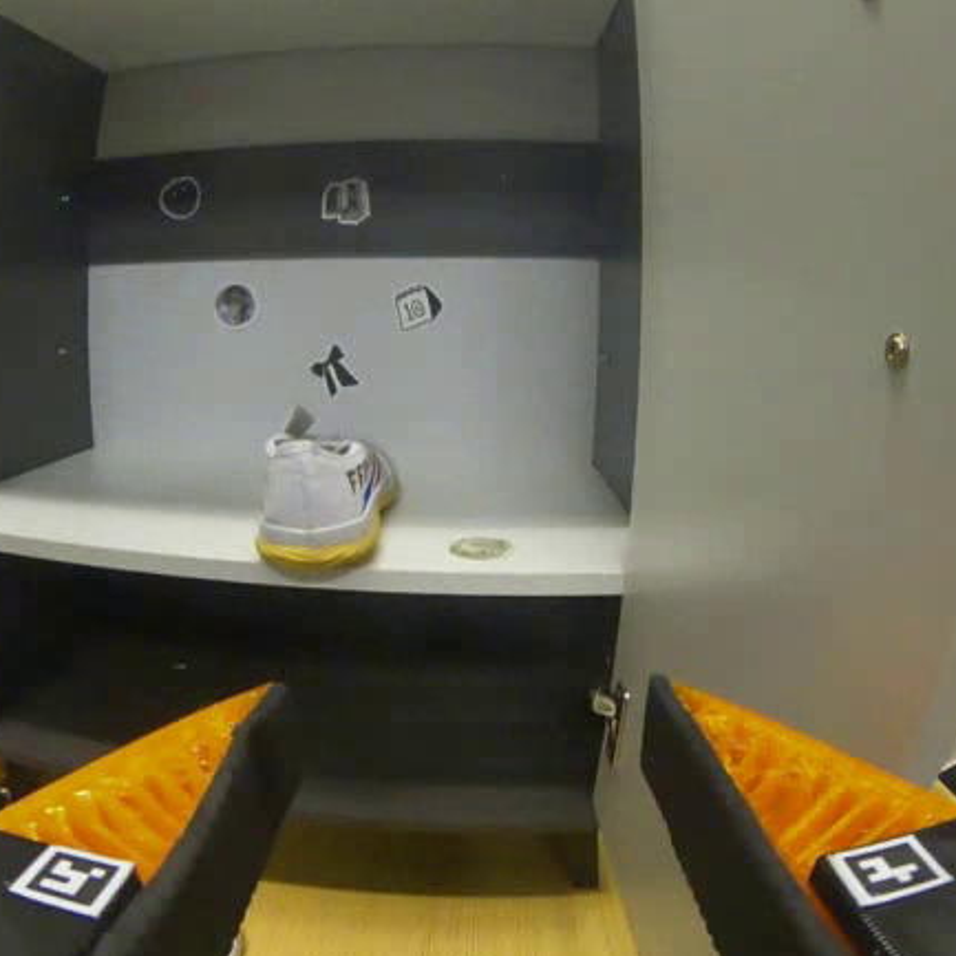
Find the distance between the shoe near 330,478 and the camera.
34.9 cm

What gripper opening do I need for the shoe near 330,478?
6.6 cm

